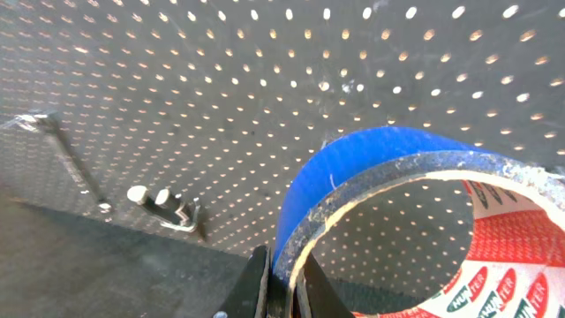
distance camera the tape roll at pixel (387,163)
Give it in millimetres. Answer in JSON. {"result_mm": 68}
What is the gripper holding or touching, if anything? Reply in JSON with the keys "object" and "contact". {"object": "large ring-shaped object with a blue outside", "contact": "appears to be at its rim"}
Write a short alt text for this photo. A blue ring-shaped object close to the camera in front of a grey pegboard.
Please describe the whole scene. A large ring-shaped object with a blue outside and a red and white pattern showing on the right fills much of the view, with dark gripper fingers at the bottom edge. Behind it is a grey board covered in rows of small holes, with metal fittings on the left. A dark surface runs along the bottom.
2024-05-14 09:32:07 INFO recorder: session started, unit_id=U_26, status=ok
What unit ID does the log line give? The log line gives the unit ID as U_26.
